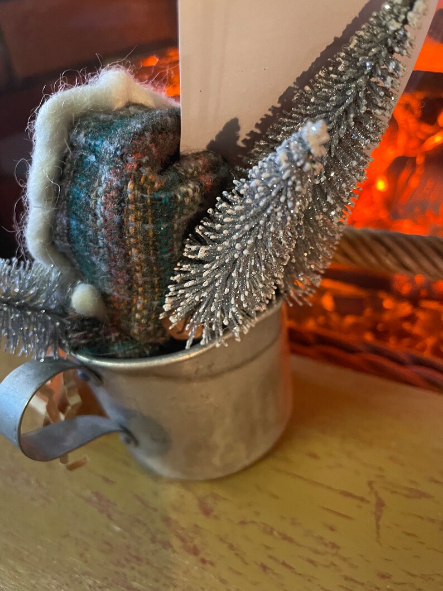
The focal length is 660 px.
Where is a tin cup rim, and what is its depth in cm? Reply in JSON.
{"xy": [168, 356], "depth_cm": 19.5}
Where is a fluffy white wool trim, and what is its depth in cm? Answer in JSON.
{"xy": [54, 146], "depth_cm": 17.9}
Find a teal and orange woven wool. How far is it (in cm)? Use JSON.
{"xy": [131, 210], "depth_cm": 17.0}
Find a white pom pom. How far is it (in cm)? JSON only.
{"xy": [88, 301], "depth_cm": 19.0}
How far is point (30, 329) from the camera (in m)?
0.19
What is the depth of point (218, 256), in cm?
17.2
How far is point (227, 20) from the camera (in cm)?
16.7
